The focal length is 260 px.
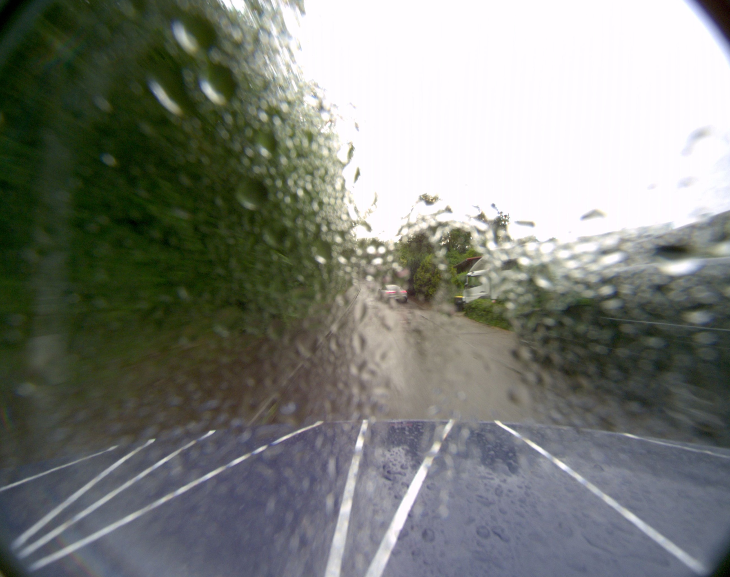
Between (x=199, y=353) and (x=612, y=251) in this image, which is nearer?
(x=199, y=353)

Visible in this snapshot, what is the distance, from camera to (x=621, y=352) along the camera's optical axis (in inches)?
127

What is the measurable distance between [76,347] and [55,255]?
121 centimetres

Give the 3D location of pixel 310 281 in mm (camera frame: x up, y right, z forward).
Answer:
(464, -2685, 12221)

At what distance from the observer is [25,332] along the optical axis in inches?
90.0

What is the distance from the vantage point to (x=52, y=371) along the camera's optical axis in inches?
97.1

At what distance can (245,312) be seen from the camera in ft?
21.3

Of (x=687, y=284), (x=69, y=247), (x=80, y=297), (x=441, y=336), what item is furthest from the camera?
(x=441, y=336)

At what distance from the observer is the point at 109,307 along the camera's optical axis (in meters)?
2.83

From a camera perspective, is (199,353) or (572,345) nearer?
(572,345)

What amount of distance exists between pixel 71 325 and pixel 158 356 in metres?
1.51

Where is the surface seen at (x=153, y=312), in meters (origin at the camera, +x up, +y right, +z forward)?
(-0.28, -2.83, 3.41)

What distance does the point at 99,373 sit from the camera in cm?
307

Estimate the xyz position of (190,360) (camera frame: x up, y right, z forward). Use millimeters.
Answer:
(-1199, -3049, 4436)

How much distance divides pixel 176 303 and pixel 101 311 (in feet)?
4.43

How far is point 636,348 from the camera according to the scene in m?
3.11

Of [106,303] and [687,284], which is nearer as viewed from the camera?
[106,303]

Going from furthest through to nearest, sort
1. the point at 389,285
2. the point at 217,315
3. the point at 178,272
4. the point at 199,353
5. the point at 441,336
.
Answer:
the point at 389,285 > the point at 441,336 > the point at 217,315 > the point at 199,353 > the point at 178,272

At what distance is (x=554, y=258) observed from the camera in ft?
37.2

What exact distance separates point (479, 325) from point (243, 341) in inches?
374

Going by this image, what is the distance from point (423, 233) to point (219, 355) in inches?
2549

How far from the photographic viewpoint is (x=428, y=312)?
18506 mm

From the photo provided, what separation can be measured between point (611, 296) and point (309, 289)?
11300 mm
